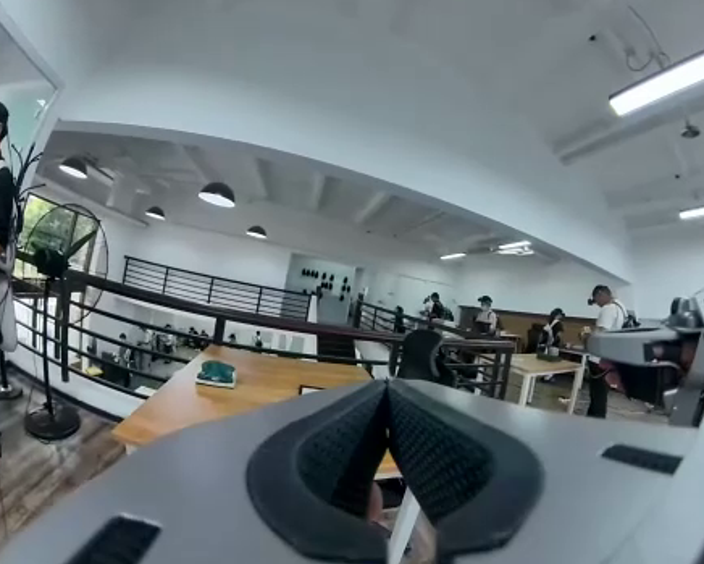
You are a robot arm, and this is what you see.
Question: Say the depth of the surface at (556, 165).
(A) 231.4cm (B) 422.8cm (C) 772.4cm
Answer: (A)

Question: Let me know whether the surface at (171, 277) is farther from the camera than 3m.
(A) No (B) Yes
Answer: (B)

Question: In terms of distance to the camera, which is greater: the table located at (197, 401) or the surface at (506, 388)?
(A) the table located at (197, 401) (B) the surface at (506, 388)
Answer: (B)

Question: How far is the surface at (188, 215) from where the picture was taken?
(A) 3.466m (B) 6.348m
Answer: (B)

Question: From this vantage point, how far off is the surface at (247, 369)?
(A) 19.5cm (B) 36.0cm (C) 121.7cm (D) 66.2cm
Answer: (C)

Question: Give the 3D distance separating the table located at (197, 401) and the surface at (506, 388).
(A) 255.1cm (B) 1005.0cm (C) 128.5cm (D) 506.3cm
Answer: (A)

